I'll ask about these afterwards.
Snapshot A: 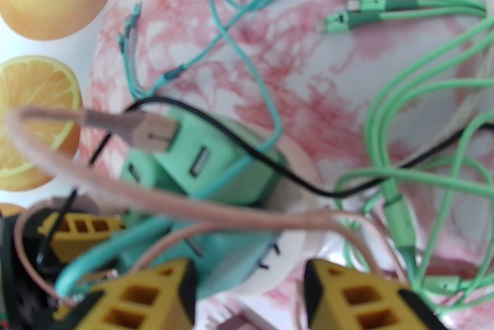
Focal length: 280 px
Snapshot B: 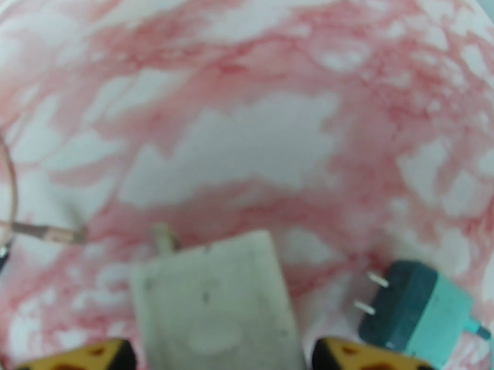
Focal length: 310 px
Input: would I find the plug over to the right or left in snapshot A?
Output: Left.
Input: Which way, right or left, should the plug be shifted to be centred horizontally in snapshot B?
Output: Left.
